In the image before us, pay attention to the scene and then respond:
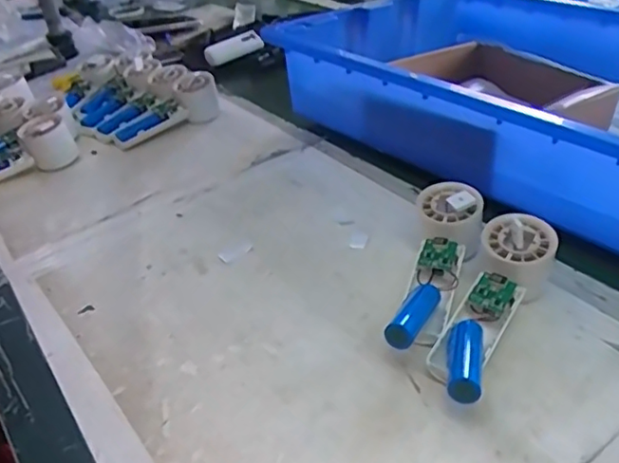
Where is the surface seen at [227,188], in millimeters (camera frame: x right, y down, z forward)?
(-93, -49, 668)

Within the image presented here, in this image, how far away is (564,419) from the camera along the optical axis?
15.52 inches

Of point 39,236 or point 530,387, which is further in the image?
point 39,236

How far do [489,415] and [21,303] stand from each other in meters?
0.42

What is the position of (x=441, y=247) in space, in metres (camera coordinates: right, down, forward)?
(0.112, 0.013, 0.499)

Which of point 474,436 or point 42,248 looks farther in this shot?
point 42,248

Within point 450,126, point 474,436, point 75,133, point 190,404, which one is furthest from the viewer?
point 75,133

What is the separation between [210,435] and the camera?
16.10 inches

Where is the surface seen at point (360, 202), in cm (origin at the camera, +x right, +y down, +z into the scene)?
(5.4, -3.1, 62.3)

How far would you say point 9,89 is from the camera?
0.82m

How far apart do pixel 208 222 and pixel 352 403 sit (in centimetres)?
27.2

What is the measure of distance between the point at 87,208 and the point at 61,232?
43 mm

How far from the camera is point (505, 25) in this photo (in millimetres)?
881

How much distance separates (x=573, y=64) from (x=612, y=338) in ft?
1.69

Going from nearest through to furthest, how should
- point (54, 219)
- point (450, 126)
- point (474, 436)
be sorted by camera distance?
1. point (474, 436)
2. point (450, 126)
3. point (54, 219)

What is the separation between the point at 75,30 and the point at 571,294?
0.97 m

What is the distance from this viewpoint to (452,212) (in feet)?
1.67

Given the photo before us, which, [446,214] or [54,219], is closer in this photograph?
[446,214]

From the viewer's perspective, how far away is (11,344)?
507mm

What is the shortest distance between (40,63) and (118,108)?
0.31m

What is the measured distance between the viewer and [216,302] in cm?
52.0

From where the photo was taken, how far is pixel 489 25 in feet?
2.95

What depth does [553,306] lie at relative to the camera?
0.47 meters
